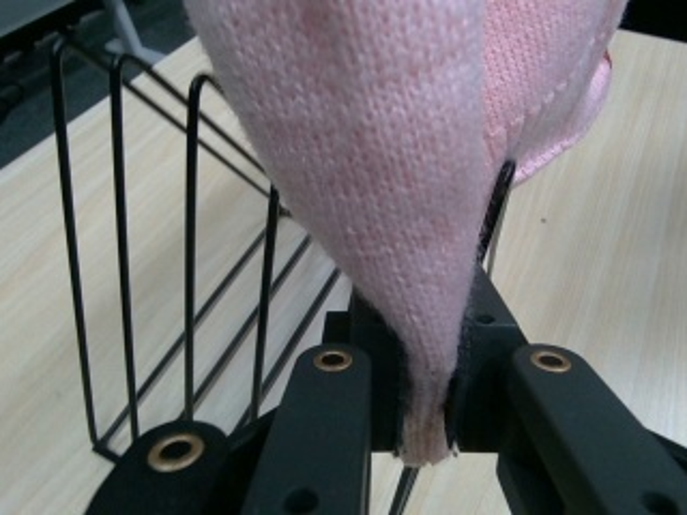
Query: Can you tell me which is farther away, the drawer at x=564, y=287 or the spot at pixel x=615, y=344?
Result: I can't find the drawer in this picture.
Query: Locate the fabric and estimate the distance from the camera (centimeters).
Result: x=389, y=215, 6.5 cm
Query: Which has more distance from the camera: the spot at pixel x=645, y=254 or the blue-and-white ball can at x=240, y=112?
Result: I can't answer that: there isn't a blue-and-white ball can in the photo.
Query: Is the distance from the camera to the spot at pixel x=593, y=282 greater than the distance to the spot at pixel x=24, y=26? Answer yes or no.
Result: No.
